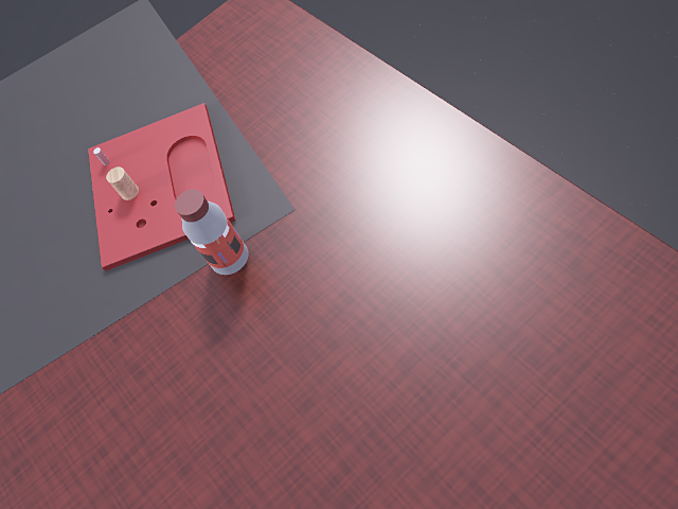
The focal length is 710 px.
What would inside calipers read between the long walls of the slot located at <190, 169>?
5 centimetres
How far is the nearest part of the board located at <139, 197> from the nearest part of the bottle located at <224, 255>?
2 centimetres
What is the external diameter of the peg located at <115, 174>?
2 centimetres
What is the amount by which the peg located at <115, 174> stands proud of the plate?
4 centimetres
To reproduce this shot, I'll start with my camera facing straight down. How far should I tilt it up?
33 degrees
